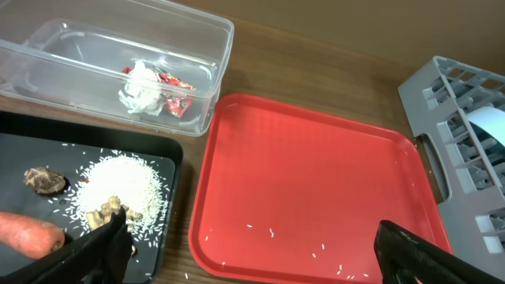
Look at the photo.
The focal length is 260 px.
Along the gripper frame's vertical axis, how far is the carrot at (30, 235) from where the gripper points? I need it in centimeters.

down: 12.8 cm

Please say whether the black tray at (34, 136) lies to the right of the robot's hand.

no

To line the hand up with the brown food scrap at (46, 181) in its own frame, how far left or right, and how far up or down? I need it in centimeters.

left: 23.9 cm; down: 9.8 cm

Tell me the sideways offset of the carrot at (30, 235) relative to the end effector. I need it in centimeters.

left: 22.8 cm

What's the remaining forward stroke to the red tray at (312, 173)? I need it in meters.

approximately 0.291 m

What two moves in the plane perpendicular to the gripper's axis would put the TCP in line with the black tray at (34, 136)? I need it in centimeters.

left: 29.7 cm; down: 7.2 cm

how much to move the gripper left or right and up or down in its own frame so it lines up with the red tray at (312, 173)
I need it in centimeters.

right: 10.1 cm; down: 16.2 cm

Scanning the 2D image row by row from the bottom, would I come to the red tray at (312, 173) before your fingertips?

no

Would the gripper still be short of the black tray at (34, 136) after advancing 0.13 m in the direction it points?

yes

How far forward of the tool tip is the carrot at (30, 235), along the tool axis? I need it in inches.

approximately 4.8 in

